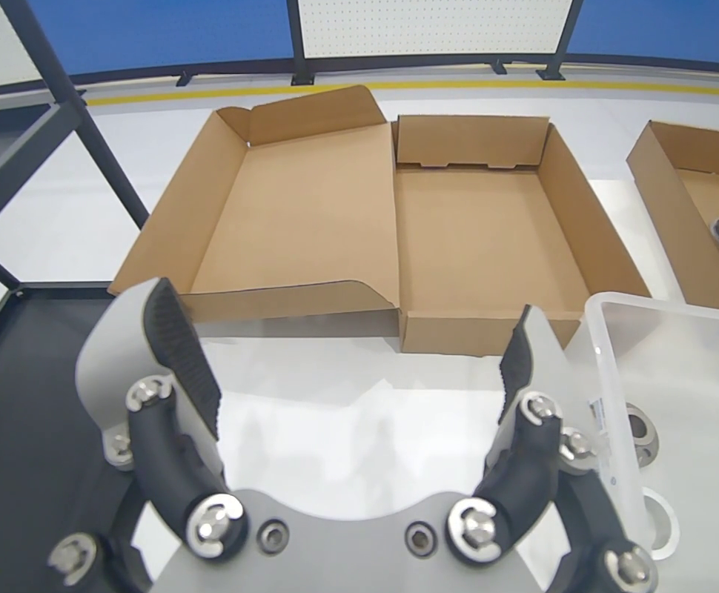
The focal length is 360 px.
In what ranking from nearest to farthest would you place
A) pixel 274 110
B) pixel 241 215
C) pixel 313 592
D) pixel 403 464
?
pixel 313 592, pixel 403 464, pixel 241 215, pixel 274 110

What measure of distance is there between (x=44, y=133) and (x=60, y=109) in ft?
0.101

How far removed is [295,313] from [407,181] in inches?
11.55

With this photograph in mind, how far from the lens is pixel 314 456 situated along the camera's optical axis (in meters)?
0.284

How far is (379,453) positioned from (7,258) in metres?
1.476

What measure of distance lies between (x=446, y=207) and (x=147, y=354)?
1.416 feet

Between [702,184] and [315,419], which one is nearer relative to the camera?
[315,419]

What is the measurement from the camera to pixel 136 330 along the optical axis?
8.3cm

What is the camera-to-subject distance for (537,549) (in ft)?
0.820

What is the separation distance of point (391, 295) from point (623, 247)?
9.01 inches

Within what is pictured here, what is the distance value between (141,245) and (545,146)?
1.674 feet

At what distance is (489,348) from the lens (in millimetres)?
324

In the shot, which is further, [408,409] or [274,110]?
[274,110]

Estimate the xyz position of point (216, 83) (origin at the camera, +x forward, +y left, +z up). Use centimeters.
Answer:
(173.8, 74.2, 110.8)

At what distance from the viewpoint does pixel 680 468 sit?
0.934 ft

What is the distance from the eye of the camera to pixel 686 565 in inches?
9.64

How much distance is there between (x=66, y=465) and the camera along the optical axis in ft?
1.425

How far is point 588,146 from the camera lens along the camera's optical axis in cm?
150.0

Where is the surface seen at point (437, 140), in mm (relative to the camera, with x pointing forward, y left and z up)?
(482, -106, 211)

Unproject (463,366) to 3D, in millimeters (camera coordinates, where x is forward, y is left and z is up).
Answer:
(334, -95, -64)

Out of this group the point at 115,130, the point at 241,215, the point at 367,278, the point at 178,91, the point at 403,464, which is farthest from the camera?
the point at 178,91

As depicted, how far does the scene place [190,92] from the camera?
168.7 cm

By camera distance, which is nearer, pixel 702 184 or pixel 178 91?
pixel 702 184
